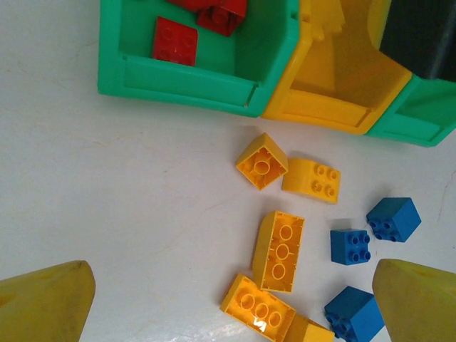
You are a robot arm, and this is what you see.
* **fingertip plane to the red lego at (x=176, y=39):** 0.163 m.
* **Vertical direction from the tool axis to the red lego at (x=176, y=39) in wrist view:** Up.
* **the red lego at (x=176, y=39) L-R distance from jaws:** Left: 0.042 m.
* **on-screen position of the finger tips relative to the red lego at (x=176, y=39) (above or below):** Below.
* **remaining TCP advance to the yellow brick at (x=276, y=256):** 0.108 m.
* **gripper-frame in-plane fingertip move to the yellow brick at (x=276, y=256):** Right: 0.037 m / down: 0.091 m.
